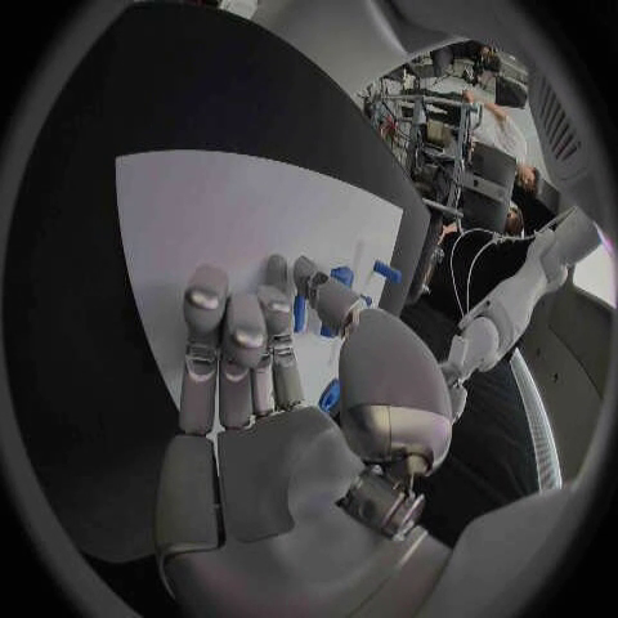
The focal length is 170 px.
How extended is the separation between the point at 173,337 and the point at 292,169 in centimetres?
12.6

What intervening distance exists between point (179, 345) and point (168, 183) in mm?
82

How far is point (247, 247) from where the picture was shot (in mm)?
112

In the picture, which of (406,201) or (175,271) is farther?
(406,201)

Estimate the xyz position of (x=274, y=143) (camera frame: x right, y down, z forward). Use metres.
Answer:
(-0.020, -0.089, 0.095)

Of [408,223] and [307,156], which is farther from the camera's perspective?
[408,223]

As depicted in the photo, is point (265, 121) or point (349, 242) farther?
point (349, 242)

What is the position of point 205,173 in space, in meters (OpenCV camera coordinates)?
(-0.054, -0.059, 0.075)

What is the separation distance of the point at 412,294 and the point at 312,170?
1435 mm

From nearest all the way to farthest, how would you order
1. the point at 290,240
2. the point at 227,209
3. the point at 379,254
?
the point at 227,209 → the point at 290,240 → the point at 379,254

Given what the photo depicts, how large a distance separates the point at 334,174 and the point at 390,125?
1641mm

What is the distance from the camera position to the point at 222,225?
0.308 feet

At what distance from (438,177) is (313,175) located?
175.6 centimetres

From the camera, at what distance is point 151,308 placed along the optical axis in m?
0.078

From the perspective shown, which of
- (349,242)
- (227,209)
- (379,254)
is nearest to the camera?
(227,209)

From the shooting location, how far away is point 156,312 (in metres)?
0.081

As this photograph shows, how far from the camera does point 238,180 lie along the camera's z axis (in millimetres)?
90

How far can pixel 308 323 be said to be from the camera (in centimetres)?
19.5

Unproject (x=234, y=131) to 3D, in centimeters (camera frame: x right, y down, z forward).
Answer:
(-4.1, -8.2, 7.6)

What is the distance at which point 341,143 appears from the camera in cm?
13.2

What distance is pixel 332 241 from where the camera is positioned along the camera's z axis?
0.171m

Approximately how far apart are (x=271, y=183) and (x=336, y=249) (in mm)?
97

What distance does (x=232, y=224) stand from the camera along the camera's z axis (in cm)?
9.8
